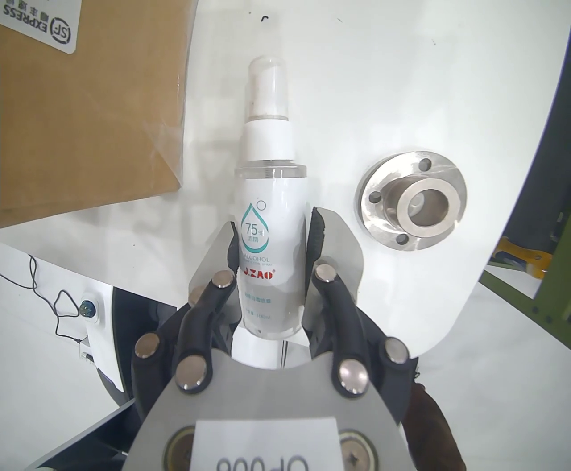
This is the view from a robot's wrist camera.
### Quick check: how far is the round metal flange at (411,198) from the surface at (448,51)? Reply in plain English.
From the round metal flange at (411,198) to the surface at (448,51) it is 8.2 centimetres.

### What's the camera's distance to the white alcohol spray bottle at (269,210)? Reply in plain English.
Judging by eye, the white alcohol spray bottle at (269,210) is 10.1 centimetres from the camera.

### Of the surface at (83,391) and the round metal flange at (411,198), which has the smaller depth? Reply in plain English.
In this photo, of the surface at (83,391) and the round metal flange at (411,198), the one closer to the camera is the round metal flange at (411,198).

